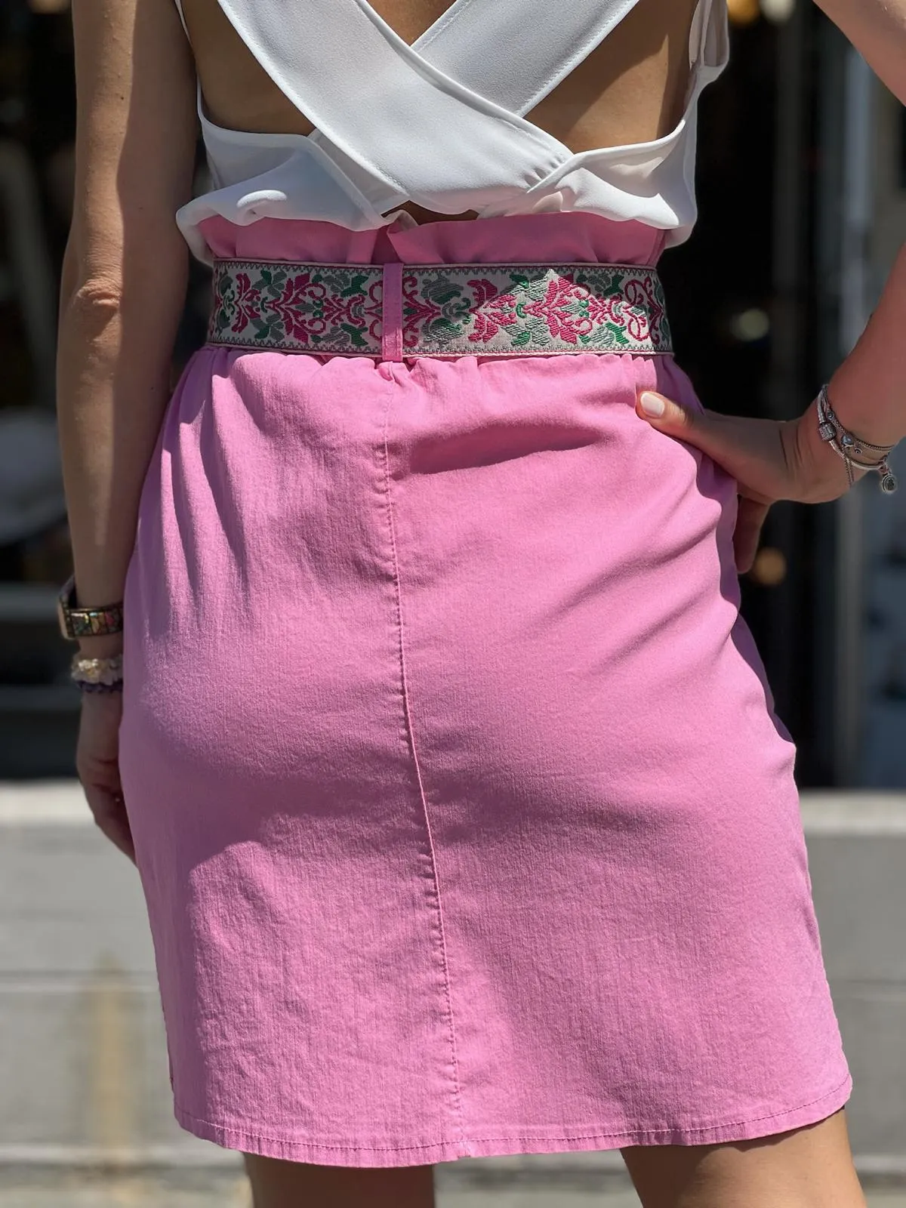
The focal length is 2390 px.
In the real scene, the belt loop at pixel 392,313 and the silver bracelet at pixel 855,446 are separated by 0.30 m, point to point.
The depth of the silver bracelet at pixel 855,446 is 1.42 m.
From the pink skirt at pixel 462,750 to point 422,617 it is 0.07 m.
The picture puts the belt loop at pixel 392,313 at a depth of 1.30 m.
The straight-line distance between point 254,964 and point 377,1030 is 0.08 m.
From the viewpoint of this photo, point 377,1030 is 1.30 m away.
